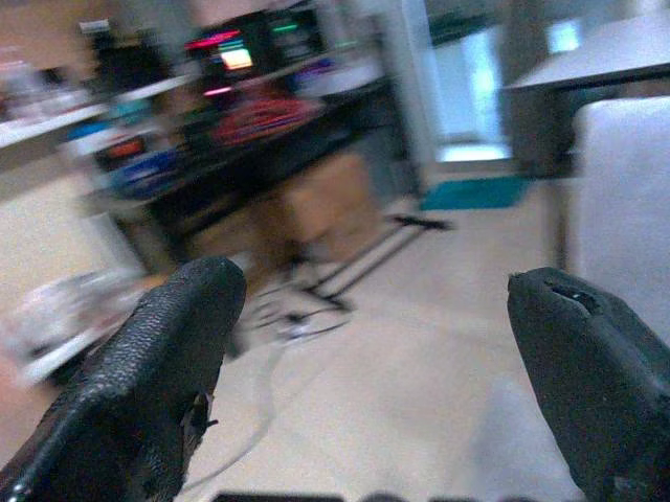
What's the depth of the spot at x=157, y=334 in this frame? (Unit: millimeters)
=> 65 mm
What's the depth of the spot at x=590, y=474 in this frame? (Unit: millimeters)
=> 71 mm
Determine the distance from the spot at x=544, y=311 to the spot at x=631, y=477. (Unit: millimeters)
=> 30 mm
